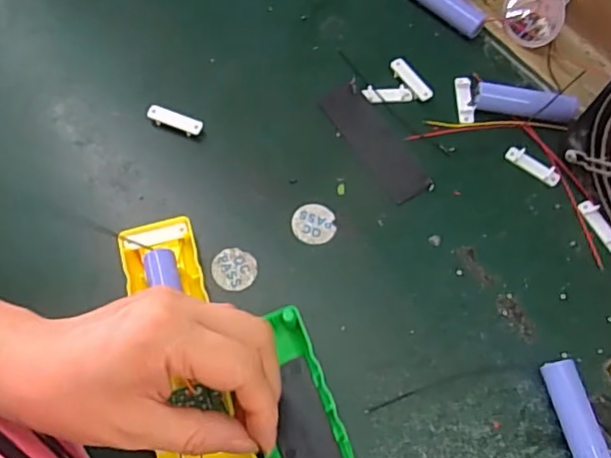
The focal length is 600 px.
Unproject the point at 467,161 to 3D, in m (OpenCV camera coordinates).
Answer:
(0.108, -0.045, 0.396)

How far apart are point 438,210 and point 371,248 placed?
0.052 metres

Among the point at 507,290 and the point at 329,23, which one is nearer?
the point at 507,290

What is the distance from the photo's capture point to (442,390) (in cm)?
33.5

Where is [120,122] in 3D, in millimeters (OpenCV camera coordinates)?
(-124, -72, 400)

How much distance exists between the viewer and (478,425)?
1.078 feet

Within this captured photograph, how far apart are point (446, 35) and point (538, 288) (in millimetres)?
199

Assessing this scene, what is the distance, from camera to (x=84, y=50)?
1.401 feet

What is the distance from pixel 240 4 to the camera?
0.445 metres

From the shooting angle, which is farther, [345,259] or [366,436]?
[345,259]

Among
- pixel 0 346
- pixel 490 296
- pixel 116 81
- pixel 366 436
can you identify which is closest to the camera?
pixel 0 346

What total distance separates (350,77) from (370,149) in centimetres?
5.7

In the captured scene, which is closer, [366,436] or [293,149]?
[366,436]

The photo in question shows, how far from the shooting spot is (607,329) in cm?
35.4

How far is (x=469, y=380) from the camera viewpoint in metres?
0.338

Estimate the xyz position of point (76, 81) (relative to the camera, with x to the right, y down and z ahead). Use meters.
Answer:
(-0.159, -0.102, 0.413)

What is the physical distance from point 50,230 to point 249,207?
125 mm

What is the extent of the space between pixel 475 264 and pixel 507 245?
25mm

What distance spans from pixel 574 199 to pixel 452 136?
8.8cm

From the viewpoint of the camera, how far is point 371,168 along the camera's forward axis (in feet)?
1.282

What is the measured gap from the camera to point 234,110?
15.93 inches

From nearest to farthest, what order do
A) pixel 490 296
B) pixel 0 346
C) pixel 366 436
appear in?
1. pixel 0 346
2. pixel 366 436
3. pixel 490 296

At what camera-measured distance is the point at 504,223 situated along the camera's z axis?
37.7 cm
